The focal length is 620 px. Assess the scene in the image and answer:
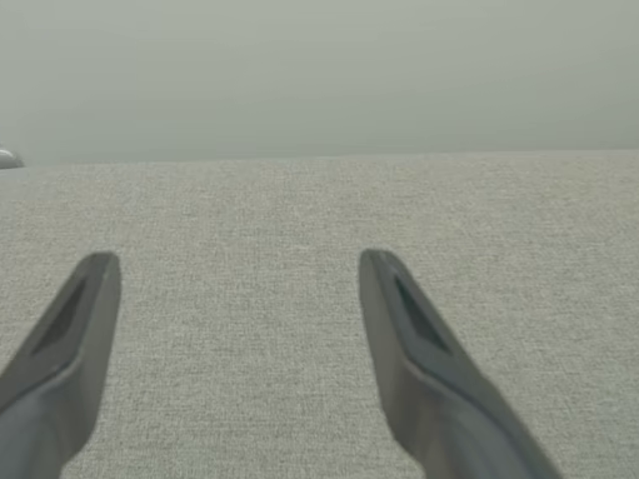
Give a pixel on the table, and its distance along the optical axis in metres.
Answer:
(542, 299), 0.334 metres

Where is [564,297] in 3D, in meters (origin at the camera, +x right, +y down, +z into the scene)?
(0.123, 0.029, 0.336)

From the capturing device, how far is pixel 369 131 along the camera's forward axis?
0.705m

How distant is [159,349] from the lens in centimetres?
29.3

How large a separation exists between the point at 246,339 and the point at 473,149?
0.493 meters

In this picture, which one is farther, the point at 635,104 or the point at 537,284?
the point at 635,104

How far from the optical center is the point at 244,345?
297 millimetres

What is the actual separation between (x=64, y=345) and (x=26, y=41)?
2.138 ft

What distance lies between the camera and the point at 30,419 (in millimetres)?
69

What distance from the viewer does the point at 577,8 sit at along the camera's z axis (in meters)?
0.635

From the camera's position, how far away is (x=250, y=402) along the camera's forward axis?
272 mm

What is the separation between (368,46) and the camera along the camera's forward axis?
64.4cm

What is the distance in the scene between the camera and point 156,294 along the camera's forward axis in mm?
323

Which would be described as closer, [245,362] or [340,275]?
[245,362]

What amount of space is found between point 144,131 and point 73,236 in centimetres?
35.5

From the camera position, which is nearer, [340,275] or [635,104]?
[340,275]

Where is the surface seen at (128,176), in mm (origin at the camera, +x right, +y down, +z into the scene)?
(-142, -47, 440)

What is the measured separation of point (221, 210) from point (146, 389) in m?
0.149
